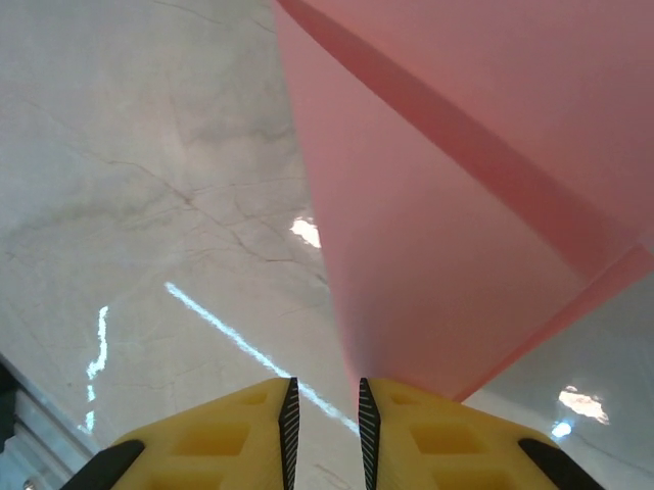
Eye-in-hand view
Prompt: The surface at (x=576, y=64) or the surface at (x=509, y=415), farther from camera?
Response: surface at (x=509, y=415)

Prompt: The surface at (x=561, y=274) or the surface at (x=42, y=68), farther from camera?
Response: surface at (x=42, y=68)

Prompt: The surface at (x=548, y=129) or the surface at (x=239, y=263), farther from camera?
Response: surface at (x=239, y=263)

